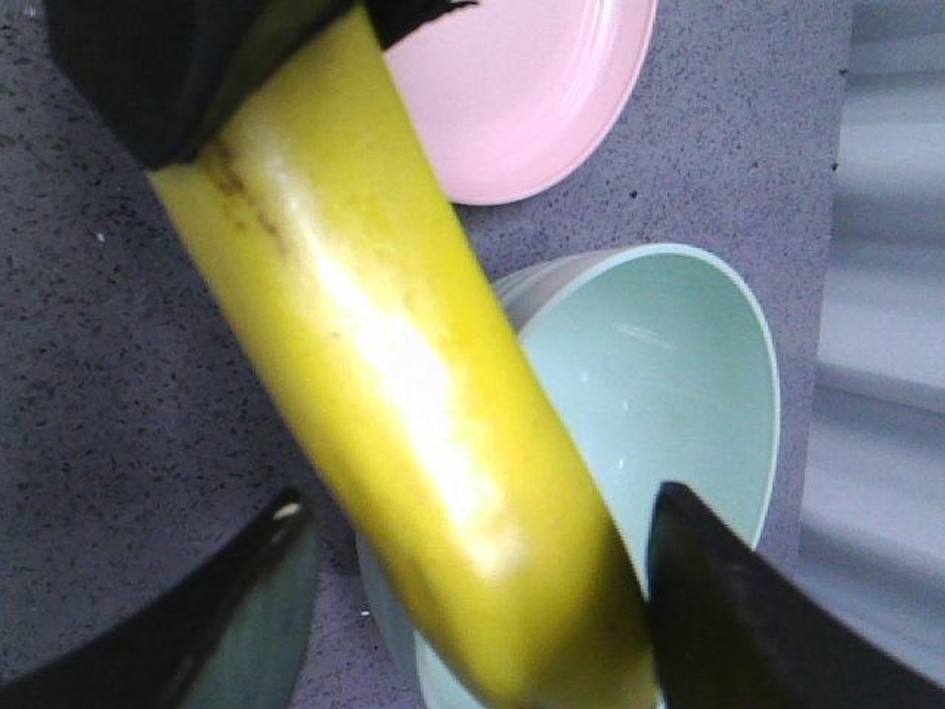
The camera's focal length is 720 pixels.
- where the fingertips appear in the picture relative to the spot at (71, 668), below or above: above
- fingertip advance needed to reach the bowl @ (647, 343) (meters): 0.211
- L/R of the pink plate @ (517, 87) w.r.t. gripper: right
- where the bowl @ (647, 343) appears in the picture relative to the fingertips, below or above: above
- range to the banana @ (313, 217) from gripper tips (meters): 0.057
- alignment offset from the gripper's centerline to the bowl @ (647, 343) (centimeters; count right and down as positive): +8.0, +4.8
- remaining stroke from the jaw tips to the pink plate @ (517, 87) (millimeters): 223
